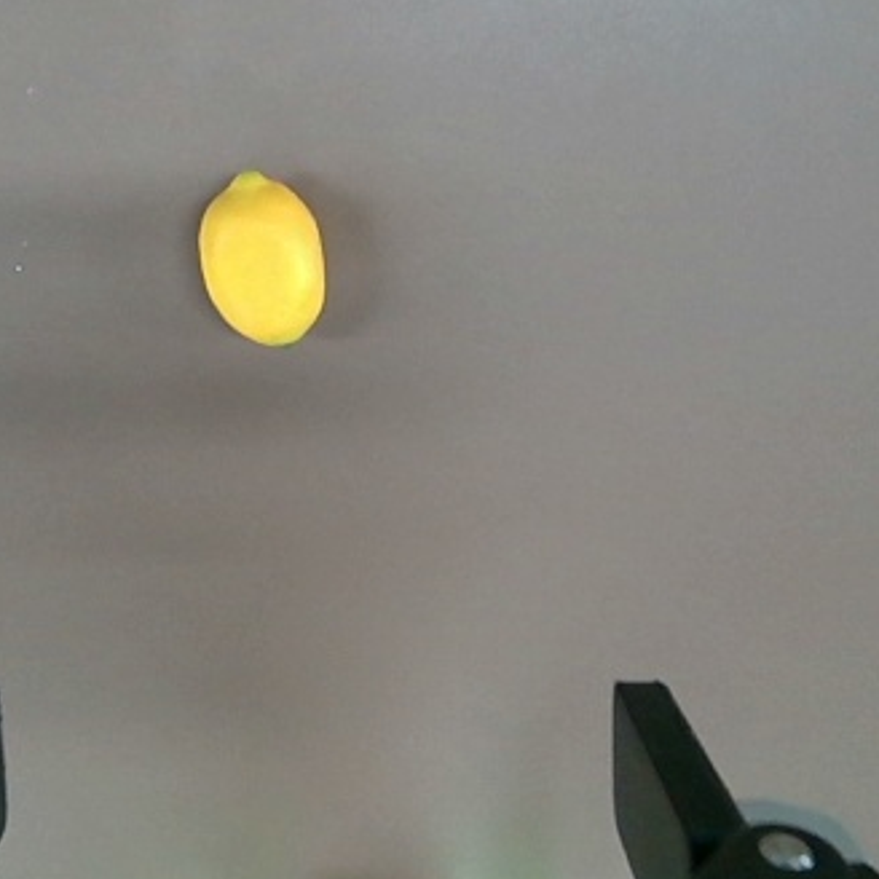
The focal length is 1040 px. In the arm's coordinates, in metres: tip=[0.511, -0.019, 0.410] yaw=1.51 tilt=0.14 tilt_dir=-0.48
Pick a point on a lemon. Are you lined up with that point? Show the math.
Lemon: pixel (263, 255)
Going straight down, the gripper lands at: (393, 250)
Error right in the image: about -0.061 m
Error up in the image: about 0.006 m
Image right, in the arm's axes = (cos(yaw), sin(yaw)) = (cos(1.51), sin(1.51)) = (0.061, 0.998)
Image up, in the arm's axes = (-sin(yaw), cos(yaw)) = (-0.998, 0.061)
Move = error right * image right + error up * image up = -0.061 * (0.061, 0.998) + 0.006 * (-0.998, 0.061) = (-0.010, -0.061) m
Target = tip + move = (0.511, -0.019) + (-0.010, -0.061) = (0.501, -0.080) m
Length of the move = sqrt((-0.010)^2 + (-0.061)^2) = 0.062 m
Lined up (within 0.02 m)? 0.062 >= 0.02, so no
